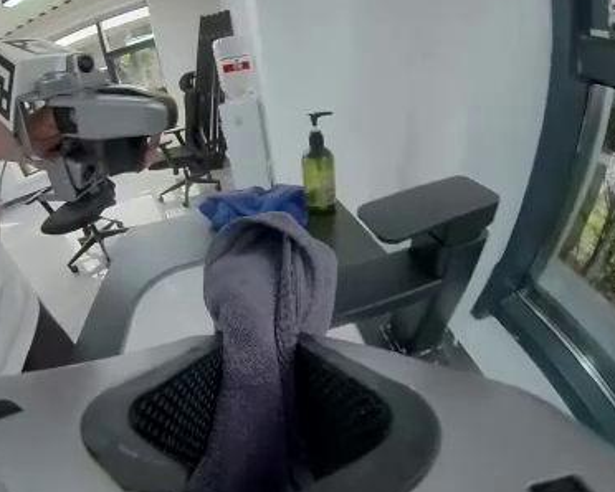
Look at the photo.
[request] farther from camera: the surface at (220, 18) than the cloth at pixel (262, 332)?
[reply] yes
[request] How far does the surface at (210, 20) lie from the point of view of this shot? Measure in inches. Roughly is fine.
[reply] 70 inches
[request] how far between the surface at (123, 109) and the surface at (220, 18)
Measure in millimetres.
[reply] 2825 millimetres
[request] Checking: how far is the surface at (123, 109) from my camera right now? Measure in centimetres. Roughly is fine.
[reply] 13 centimetres
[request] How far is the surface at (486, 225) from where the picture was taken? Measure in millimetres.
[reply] 159 millimetres
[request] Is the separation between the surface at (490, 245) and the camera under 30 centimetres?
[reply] no
